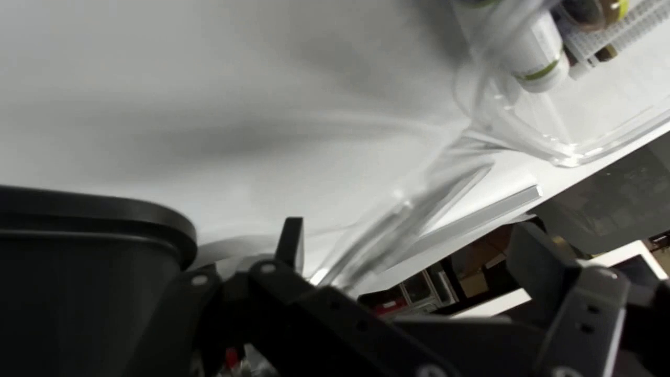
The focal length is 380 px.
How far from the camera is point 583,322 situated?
0.088m

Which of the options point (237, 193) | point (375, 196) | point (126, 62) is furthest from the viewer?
point (375, 196)

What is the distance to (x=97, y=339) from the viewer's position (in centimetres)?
18.1

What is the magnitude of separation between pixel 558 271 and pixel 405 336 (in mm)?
77

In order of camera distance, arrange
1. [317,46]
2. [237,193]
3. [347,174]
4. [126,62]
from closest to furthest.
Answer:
[126,62] → [317,46] → [237,193] → [347,174]

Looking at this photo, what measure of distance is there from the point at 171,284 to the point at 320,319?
0.154 ft

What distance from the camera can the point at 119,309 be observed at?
194 millimetres

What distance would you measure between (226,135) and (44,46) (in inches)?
3.01

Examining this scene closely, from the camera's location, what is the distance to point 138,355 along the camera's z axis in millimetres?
82

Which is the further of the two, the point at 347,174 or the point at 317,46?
the point at 347,174

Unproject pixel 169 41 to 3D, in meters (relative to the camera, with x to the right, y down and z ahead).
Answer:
(-0.057, -0.051, 0.130)

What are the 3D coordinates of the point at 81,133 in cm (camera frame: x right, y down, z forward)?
(-10.0, -2.3, 15.1)

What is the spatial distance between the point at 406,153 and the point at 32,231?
21.3 centimetres

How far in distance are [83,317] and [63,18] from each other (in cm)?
13.6

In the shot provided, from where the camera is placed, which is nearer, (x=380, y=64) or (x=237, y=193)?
(x=380, y=64)

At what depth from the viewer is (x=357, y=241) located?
1.299 ft

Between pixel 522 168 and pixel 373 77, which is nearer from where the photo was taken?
pixel 373 77

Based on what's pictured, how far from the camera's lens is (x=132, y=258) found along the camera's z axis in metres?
0.210

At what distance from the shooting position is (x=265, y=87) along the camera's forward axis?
0.164 metres

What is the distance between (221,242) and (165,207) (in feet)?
0.236

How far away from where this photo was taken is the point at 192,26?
0.422 feet

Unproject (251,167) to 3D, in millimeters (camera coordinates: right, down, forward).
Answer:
(-47, -13, 212)

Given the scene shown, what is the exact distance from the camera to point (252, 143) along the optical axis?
0.636 feet
